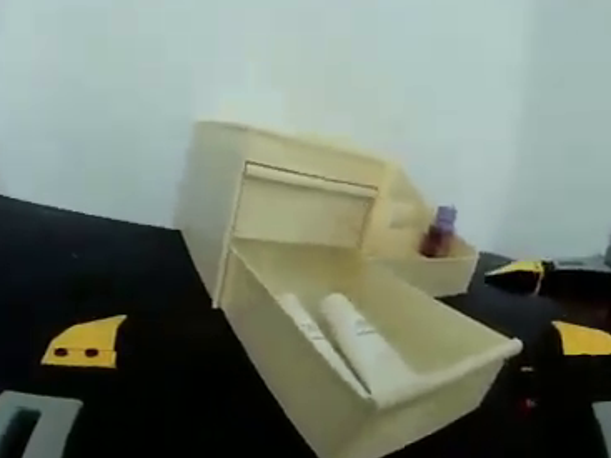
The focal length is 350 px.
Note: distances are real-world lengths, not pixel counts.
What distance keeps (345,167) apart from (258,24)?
0.266 meters

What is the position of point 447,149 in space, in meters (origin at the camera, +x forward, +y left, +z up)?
(0.646, -0.280, 0.153)

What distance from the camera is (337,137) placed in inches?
20.69

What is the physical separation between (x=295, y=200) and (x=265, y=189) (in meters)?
0.028

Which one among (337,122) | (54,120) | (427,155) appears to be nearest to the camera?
(54,120)

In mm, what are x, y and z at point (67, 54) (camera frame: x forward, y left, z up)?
(315, 295, 192)

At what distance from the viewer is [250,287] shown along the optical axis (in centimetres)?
22.8

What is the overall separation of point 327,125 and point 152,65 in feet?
0.880

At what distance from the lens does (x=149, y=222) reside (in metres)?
0.437

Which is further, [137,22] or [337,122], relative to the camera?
[337,122]

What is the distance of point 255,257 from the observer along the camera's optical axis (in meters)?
0.285

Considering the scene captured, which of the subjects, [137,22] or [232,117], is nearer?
[137,22]

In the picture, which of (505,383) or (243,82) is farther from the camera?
(243,82)

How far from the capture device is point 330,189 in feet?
0.965

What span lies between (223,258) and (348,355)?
0.118 meters

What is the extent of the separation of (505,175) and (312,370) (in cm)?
80.9

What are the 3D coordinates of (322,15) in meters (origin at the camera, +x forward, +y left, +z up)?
(0.446, -0.021, 0.308)

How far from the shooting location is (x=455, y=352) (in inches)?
8.44

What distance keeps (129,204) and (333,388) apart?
0.376m

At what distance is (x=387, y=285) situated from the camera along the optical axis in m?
0.289

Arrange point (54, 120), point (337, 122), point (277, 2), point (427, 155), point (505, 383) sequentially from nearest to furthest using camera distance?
point (505, 383)
point (54, 120)
point (277, 2)
point (337, 122)
point (427, 155)

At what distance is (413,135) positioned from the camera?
1.953 ft

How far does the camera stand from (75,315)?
19.9 centimetres
